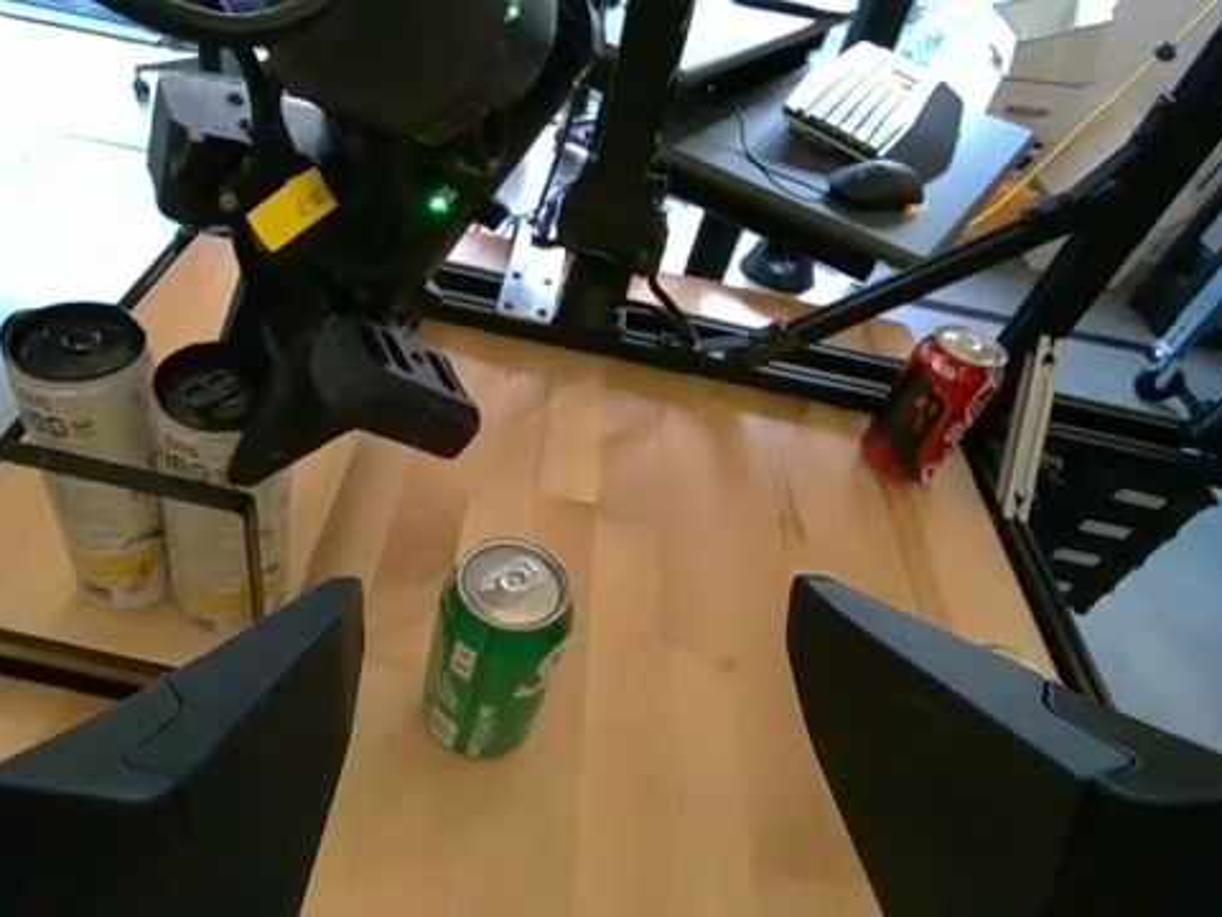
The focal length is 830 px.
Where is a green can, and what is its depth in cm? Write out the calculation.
Position in the image: (502, 625)
Endpoints: (437, 623), (550, 670)
Size in the image = sqrt((550 - 437)^2 + (670 - 623)^2) = 122 px
Real size ≈ 5.7 cm
Depth = focal length * real size / size in the image = 830 * 5.7 / 122 = 38.8 cm
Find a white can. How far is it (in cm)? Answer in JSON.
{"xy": [72, 345], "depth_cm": 33.8}
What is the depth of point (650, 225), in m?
0.655
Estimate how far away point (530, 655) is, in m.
0.378
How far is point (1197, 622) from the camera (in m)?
1.833
